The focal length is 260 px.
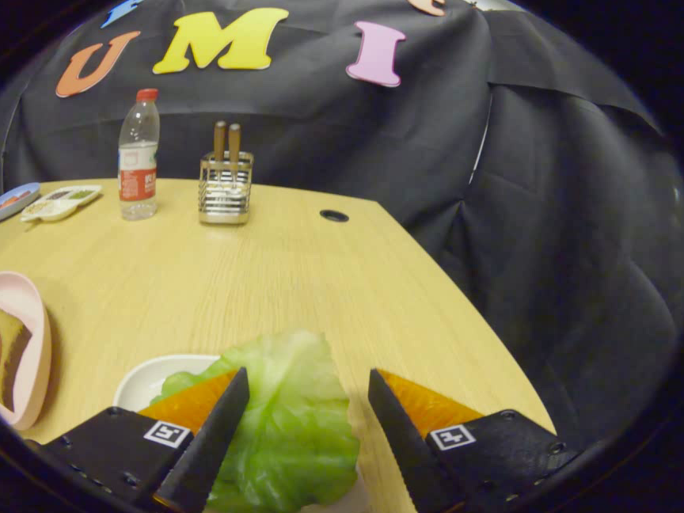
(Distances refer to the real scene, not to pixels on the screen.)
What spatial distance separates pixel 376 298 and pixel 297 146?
1.871 ft

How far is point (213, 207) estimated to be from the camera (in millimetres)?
344

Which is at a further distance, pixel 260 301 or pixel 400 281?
pixel 400 281

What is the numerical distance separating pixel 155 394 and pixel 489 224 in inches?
34.77

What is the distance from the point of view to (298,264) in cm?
31.3

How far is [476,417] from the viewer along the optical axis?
0.077 metres

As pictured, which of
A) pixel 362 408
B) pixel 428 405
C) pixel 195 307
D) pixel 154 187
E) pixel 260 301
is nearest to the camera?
pixel 428 405

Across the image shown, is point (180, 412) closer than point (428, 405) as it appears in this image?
Yes

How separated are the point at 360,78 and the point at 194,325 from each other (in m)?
0.781

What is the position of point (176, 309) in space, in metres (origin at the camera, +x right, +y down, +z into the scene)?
(-0.146, 0.054, 0.186)

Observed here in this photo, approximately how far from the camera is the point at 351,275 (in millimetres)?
317

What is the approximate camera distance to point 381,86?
0.586 m

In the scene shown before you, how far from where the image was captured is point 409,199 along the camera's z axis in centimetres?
80.4

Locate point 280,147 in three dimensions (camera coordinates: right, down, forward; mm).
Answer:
(-165, -351, 638)

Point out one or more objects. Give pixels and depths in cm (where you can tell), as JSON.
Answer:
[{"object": "desk", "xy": [250, 273], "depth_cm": 26.9}, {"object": "white tray", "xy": [142, 381], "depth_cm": 10.5}, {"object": "pink plate", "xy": [36, 345]}, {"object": "leafy greens", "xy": [282, 416], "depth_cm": 11.1}]

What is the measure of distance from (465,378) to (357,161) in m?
0.699

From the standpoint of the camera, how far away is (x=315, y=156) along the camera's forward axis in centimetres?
67.9

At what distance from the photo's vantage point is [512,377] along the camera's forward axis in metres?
0.195
